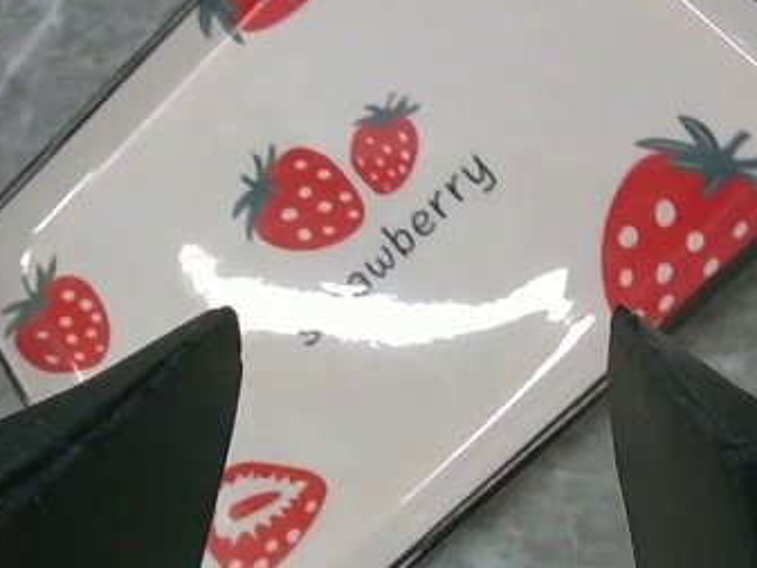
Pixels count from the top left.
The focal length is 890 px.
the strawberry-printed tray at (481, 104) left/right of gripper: Right.
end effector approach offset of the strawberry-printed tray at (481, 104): 0.196m.
